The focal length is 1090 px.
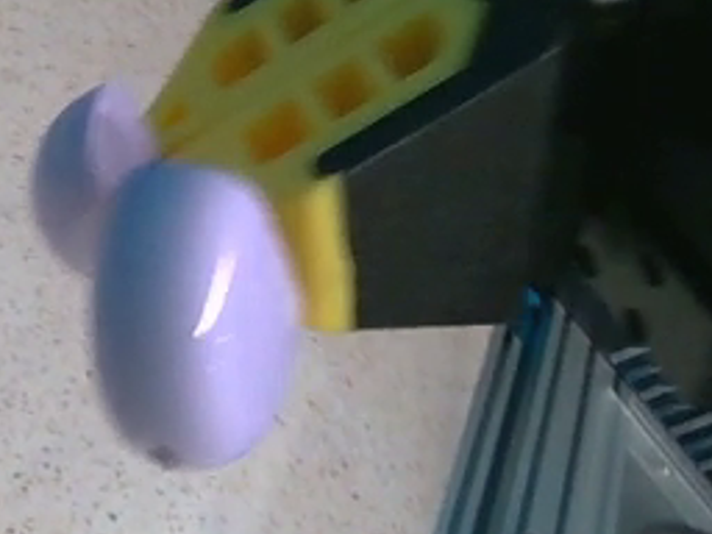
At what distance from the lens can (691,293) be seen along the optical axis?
17.8 centimetres

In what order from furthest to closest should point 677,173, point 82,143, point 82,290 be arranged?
point 82,290 > point 677,173 > point 82,143

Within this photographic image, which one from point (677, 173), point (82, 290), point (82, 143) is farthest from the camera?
point (82, 290)

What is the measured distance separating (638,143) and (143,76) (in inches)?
15.74

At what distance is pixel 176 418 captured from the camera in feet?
0.45

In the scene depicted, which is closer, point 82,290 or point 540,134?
point 540,134

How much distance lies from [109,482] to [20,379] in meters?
0.05

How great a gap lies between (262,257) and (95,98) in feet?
0.11

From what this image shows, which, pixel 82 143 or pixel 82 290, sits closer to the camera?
pixel 82 143

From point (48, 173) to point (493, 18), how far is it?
0.07 meters

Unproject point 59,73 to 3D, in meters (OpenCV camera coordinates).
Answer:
(-0.138, -0.091, 0.493)

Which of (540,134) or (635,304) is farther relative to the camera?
(635,304)

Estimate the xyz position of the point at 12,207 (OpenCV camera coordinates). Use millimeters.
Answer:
(-142, -25, 434)

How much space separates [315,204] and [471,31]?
33 mm

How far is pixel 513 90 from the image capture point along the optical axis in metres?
0.15

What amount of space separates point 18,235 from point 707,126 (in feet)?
1.05

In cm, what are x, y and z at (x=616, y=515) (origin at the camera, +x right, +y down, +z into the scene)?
(15.8, 15.5, 70.9)

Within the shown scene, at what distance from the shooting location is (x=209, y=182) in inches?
5.38

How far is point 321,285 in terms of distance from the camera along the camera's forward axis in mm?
168

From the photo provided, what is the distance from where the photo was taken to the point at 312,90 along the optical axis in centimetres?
16.6

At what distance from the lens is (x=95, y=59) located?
518 millimetres

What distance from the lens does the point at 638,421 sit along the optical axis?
0.79 metres

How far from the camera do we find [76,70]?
503 millimetres
